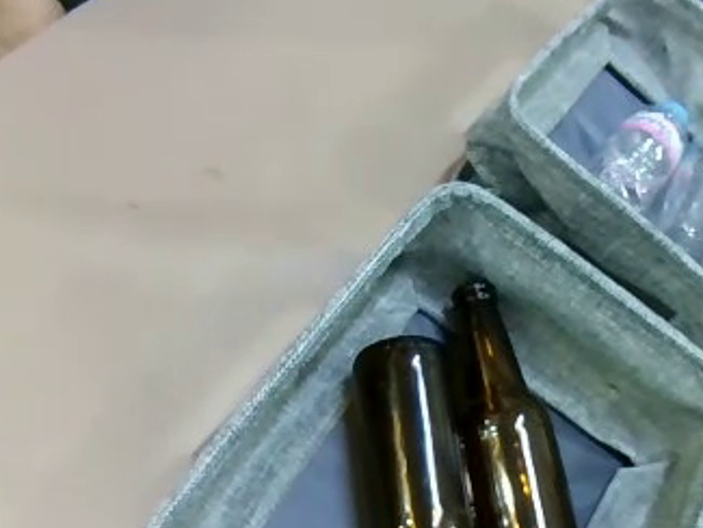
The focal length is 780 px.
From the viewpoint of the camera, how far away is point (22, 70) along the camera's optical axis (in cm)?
52.6

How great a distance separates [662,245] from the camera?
444mm

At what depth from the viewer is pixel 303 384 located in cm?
41.9

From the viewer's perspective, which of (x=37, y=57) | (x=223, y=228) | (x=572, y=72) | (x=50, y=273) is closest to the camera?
(x=50, y=273)

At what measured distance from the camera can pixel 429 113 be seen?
590mm

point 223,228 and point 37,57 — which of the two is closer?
point 223,228

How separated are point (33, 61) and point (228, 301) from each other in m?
0.245

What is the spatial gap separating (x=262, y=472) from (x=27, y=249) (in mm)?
199

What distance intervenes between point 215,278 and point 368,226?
109 millimetres

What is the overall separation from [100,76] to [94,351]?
217mm

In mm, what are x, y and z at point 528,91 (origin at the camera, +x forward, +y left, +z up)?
(519, -118, 119)

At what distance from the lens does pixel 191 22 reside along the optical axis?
587 mm

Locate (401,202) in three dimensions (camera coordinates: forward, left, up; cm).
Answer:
(53.5, -3.3, 4.2)

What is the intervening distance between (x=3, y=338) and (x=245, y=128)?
0.220 meters

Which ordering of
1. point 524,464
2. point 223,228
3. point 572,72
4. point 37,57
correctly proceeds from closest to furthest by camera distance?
point 524,464
point 223,228
point 37,57
point 572,72

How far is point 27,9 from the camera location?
58.3cm

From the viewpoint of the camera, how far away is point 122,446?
0.399 meters

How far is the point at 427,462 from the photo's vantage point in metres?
0.375

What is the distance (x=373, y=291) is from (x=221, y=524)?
160 millimetres

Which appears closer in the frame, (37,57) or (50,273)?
(50,273)

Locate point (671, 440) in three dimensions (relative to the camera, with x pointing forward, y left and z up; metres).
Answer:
(0.441, -0.194, -0.104)

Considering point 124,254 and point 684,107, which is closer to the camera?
point 124,254

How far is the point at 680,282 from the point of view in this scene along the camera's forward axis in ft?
1.484
